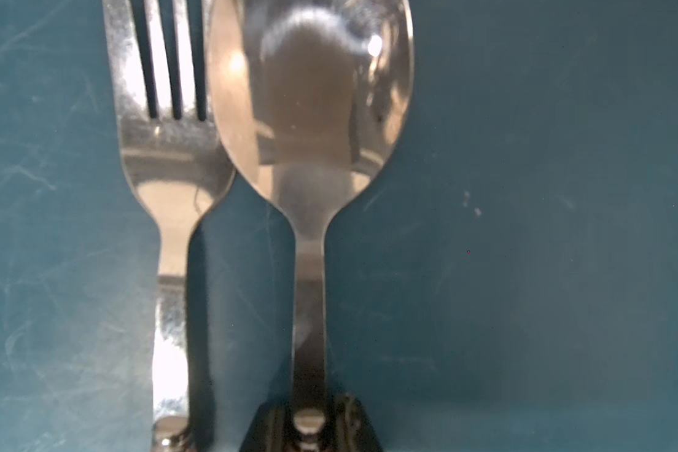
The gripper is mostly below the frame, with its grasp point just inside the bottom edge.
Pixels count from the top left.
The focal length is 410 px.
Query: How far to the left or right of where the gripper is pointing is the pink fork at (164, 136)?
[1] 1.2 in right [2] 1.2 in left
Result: 2
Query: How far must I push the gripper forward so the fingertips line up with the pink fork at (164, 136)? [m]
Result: 0.016 m
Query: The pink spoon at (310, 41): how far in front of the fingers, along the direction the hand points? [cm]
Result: 1.4 cm
